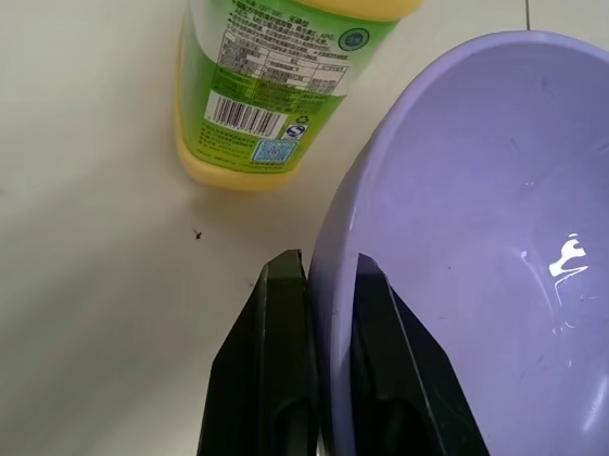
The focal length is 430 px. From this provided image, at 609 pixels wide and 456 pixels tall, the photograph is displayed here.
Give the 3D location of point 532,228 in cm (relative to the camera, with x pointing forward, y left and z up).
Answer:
(14.6, -7.8, 0.0)

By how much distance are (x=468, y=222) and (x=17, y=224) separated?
182 millimetres

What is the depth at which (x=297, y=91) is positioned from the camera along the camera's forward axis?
14.4cm

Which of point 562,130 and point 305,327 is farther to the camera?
point 562,130

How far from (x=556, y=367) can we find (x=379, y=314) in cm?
11.4

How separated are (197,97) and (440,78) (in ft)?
0.325

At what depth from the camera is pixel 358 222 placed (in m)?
0.069

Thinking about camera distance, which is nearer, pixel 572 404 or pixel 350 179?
pixel 350 179

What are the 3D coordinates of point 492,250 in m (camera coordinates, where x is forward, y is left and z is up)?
(0.144, -0.063, -0.007)

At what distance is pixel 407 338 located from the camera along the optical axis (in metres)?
0.066

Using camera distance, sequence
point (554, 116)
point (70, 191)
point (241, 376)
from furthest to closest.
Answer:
point (70, 191)
point (554, 116)
point (241, 376)

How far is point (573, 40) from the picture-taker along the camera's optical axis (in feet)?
0.327

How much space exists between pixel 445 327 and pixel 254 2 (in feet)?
0.359

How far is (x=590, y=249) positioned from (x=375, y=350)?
124 millimetres

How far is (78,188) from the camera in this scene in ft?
0.639

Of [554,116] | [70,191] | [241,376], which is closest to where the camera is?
[241,376]

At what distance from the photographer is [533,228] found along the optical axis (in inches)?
5.76

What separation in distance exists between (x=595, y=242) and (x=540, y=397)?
0.056 metres

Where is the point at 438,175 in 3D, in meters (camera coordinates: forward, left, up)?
(0.125, -0.039, 0.015)

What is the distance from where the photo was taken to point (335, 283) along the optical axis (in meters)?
0.067

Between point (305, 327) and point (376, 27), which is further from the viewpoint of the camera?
point (376, 27)

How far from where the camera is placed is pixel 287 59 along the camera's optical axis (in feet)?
0.421

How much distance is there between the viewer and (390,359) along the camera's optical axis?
0.203ft
